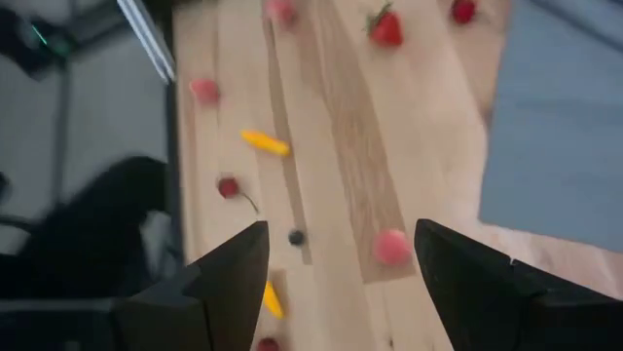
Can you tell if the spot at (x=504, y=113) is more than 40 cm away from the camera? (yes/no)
no
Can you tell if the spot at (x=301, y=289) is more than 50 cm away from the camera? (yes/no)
no
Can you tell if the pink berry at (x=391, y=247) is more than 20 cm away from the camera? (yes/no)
yes
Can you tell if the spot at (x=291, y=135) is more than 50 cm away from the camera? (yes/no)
no
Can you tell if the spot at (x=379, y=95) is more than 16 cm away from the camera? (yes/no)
yes
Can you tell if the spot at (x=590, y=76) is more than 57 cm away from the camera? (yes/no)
no
